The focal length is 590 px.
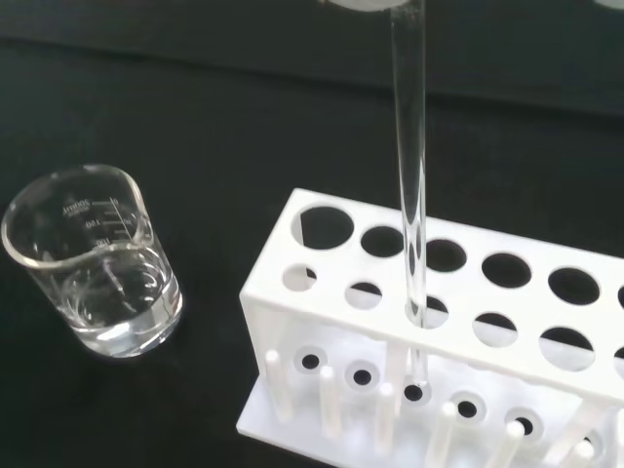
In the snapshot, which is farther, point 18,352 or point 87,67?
point 87,67

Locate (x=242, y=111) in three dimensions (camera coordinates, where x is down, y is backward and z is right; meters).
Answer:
(-0.103, -0.499, -0.061)

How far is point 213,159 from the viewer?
463 millimetres

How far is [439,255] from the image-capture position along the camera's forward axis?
1.268 ft

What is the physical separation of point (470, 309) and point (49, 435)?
0.234 metres

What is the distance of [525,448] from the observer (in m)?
0.306

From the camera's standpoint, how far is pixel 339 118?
487mm

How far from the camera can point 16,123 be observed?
0.505m

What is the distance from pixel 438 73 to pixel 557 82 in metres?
0.097

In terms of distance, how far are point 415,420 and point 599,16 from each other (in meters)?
0.443

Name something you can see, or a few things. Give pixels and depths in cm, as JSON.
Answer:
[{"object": "white test tube rack", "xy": [458, 323], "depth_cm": 25.6}]

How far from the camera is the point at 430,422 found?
31.6 centimetres

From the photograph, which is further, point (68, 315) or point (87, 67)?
point (87, 67)

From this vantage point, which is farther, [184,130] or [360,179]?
[184,130]

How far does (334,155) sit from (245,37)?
7.48 inches

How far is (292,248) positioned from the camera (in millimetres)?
288

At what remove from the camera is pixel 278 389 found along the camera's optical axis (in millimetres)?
294

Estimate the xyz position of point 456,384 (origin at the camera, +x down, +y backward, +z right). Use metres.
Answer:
(0.082, -0.329, 0.078)
